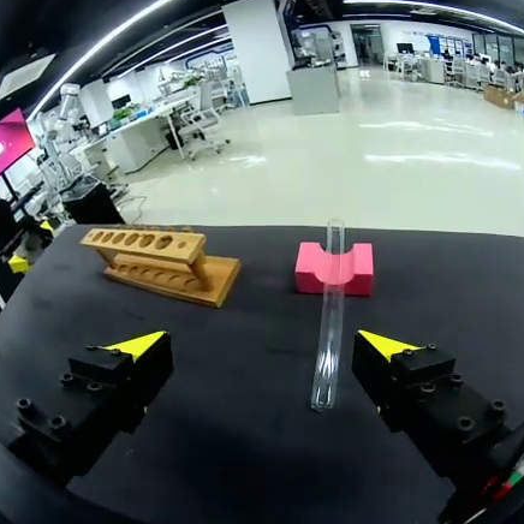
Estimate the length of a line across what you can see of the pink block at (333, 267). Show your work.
Actual size ≈ 7.7 cm
Edge pixels: (296, 267), (373, 269)
Apparent size = sqrt((373 - 296)^2 + (269 - 267)^2) = 77 px
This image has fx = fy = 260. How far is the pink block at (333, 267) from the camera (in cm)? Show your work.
Depth = focal length * actual size / apparent size = 260 * 7.7 / 77 = 26.0 cm
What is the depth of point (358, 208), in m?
1.65
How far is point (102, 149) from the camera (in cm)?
316.4
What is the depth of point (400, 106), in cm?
309.6
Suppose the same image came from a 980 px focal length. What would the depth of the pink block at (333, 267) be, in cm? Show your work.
Depth = focal length * actual size / apparent size = 980 * 7.7 / 77 = 98.0 cm
